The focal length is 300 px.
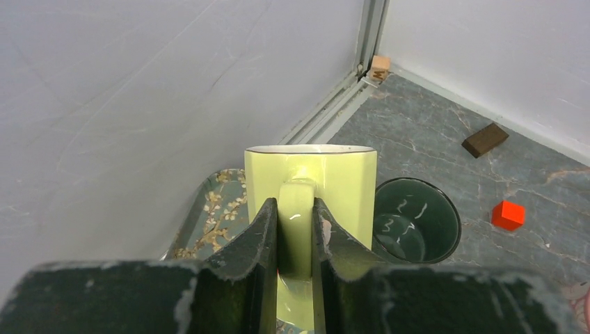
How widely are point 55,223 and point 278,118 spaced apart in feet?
0.999

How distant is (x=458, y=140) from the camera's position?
44.6 centimetres

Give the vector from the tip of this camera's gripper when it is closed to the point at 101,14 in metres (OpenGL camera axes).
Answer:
(-0.130, 0.121, -0.050)

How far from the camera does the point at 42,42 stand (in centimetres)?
18.2

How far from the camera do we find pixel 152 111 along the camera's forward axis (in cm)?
27.6

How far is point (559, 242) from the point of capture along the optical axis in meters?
0.365

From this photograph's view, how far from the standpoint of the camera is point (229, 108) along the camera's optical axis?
361 millimetres

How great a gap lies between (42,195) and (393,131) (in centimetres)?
42.0

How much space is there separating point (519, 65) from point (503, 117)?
84 mm

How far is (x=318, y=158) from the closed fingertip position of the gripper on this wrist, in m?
0.026

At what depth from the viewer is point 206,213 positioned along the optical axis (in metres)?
0.394

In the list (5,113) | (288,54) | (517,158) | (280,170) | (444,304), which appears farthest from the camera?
(517,158)

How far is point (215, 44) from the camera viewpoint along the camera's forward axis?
0.289 metres

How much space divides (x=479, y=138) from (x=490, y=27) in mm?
152

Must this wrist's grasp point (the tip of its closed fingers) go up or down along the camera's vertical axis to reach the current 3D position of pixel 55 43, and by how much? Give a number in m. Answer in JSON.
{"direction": "up", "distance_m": 0.097}

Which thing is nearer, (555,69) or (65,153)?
(65,153)

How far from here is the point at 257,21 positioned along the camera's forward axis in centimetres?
31.5

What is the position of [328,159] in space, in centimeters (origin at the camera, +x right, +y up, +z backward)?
(1.4, 0.4, -15.0)

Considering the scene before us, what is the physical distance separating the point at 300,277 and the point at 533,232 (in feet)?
1.245

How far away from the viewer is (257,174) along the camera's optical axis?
166 mm

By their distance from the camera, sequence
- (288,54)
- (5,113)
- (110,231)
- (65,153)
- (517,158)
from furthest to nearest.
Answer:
(517,158)
(288,54)
(110,231)
(65,153)
(5,113)

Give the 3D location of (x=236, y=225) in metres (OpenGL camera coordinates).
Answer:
(-0.080, -0.074, -0.383)

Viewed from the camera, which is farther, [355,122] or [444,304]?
[355,122]

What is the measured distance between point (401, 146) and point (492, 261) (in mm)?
187

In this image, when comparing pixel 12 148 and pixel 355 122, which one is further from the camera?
pixel 355 122

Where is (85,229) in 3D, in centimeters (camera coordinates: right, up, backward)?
(-20.8, -6.0, -28.8)

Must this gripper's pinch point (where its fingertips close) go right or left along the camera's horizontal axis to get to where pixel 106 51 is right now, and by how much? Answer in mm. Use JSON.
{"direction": "left", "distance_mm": 137}
